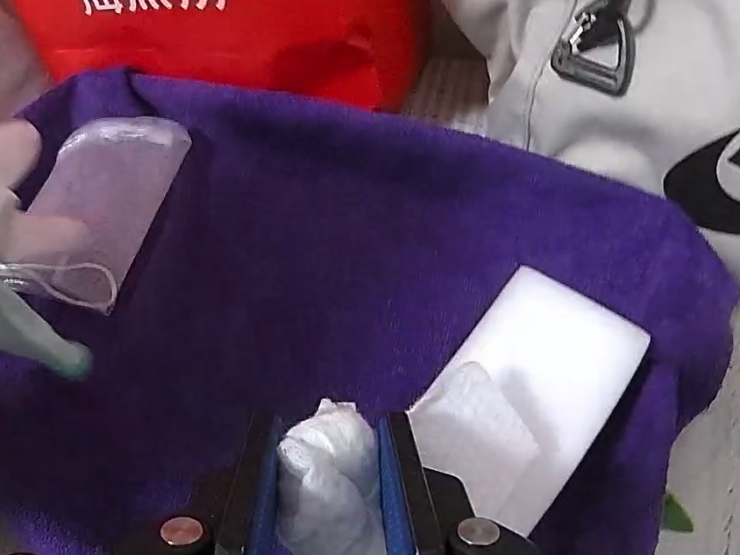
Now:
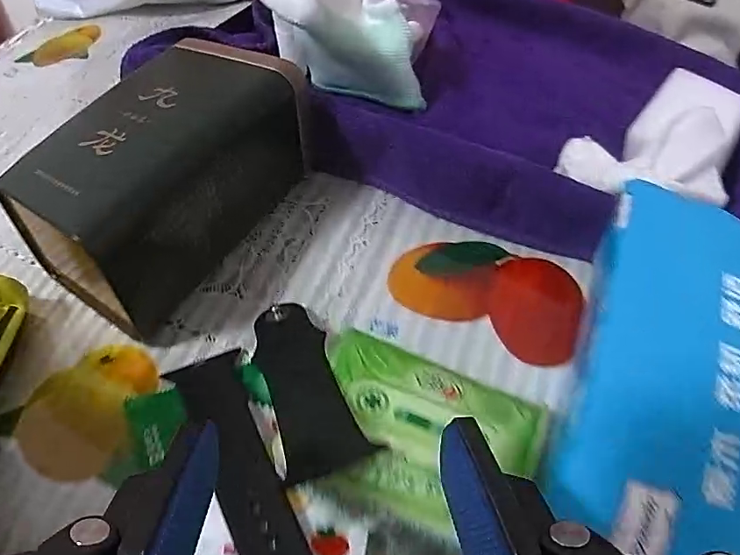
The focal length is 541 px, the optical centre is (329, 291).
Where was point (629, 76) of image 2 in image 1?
[469, 233]
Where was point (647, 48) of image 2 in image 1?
[502, 178]
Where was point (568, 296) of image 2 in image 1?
out of view
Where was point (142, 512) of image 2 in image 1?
on the gripper
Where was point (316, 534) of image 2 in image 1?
out of view
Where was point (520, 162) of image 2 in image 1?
out of view
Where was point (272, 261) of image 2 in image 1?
out of view
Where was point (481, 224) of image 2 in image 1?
out of view
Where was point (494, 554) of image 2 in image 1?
on the gripper
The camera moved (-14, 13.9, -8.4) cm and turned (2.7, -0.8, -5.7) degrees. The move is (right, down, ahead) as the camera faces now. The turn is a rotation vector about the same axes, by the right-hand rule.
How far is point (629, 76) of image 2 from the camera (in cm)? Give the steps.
In image 1: (469, 233)
Lens distortion: too large to triangulate
Depth ~ 30.9 cm
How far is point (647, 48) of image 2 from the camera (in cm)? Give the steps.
In image 1: (502, 178)
Lens distortion: too large to triangulate
Depth ~ 29.9 cm
